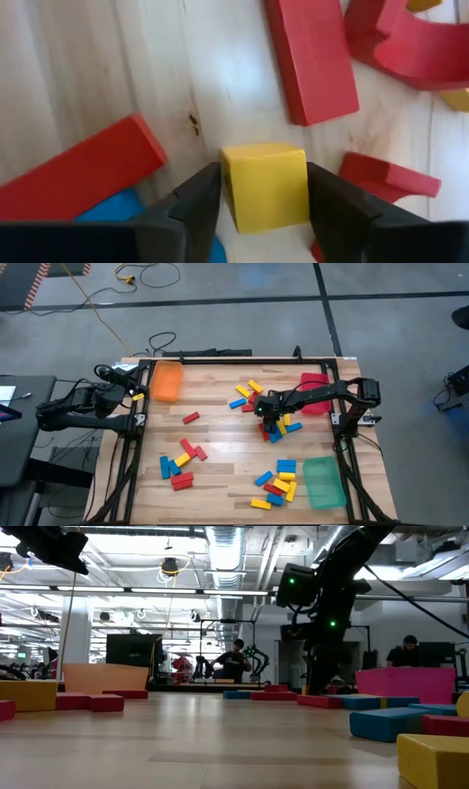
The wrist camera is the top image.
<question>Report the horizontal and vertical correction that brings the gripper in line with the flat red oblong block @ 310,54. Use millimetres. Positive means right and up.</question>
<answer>22, 51</answer>
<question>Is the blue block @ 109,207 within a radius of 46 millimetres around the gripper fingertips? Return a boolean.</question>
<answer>False</answer>
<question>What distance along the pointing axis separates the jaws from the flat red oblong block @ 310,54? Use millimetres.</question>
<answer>14</answer>
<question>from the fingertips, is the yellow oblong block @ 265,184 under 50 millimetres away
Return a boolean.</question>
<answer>True</answer>
